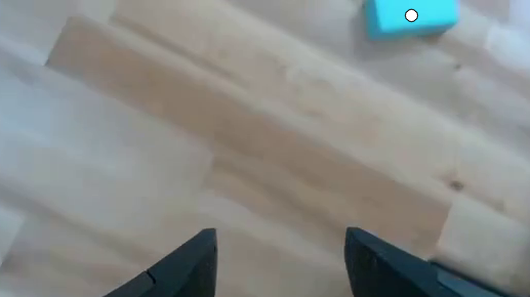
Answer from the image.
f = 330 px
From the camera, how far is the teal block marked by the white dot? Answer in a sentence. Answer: That's 22.7 cm.
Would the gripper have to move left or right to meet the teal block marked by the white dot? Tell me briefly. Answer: Right, that's it.
